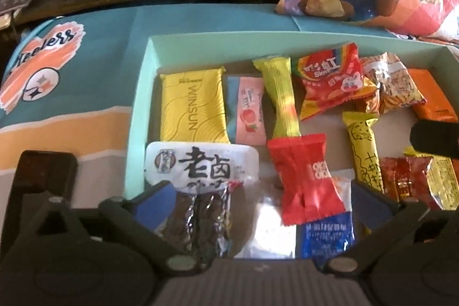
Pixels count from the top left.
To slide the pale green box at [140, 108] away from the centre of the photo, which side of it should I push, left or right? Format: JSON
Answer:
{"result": "right"}
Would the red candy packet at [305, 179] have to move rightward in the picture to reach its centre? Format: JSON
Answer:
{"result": "no"}
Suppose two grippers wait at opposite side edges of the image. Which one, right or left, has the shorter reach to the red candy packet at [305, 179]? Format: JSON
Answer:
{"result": "right"}
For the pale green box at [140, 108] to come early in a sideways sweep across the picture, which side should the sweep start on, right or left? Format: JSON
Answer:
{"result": "left"}
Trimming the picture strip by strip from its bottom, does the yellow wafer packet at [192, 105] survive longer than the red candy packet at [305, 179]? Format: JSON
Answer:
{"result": "yes"}
